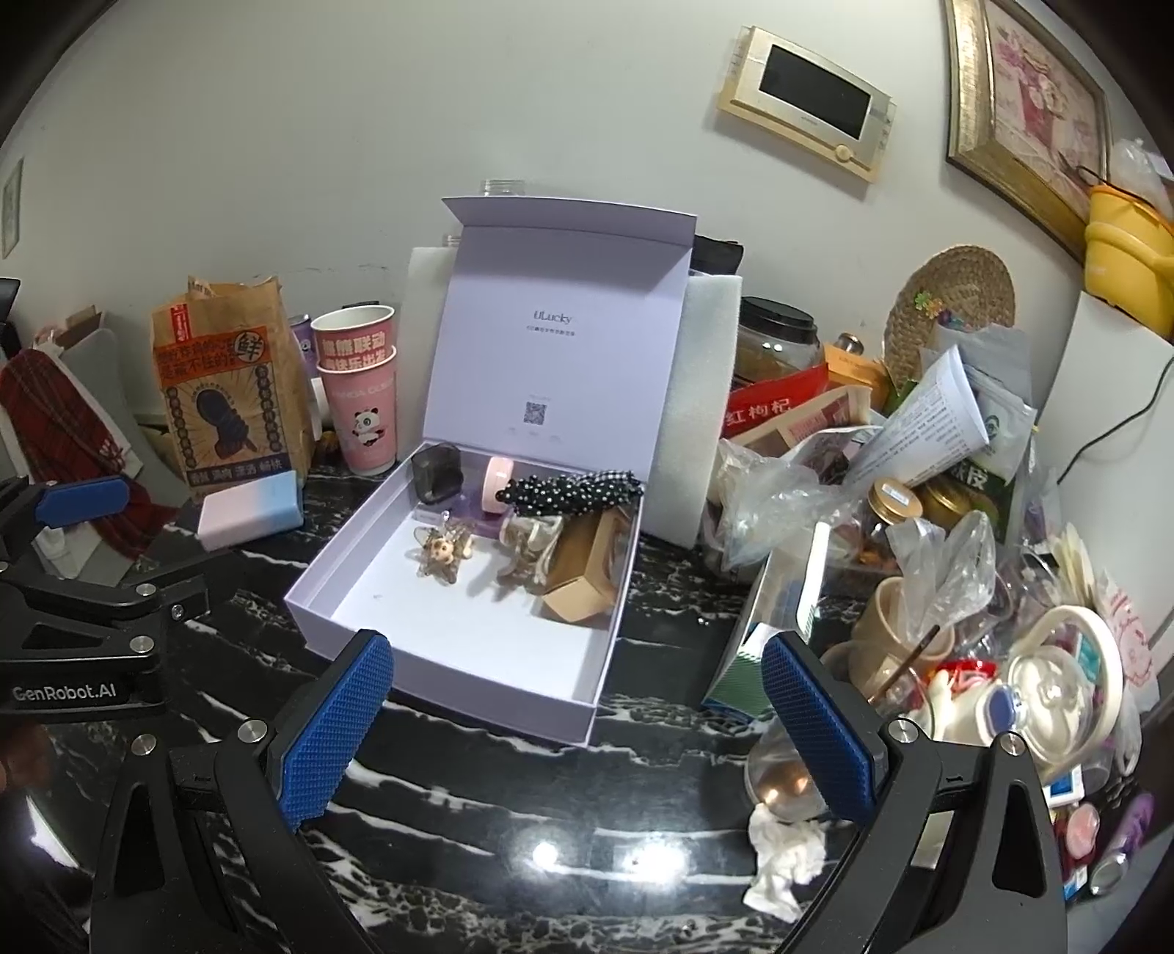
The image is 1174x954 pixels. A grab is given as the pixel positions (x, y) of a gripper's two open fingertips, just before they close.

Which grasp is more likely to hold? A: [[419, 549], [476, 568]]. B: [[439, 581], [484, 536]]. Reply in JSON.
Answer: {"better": "A", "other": "blocked"}

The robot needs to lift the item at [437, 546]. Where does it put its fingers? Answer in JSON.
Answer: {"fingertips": [[418, 539], [479, 579]]}

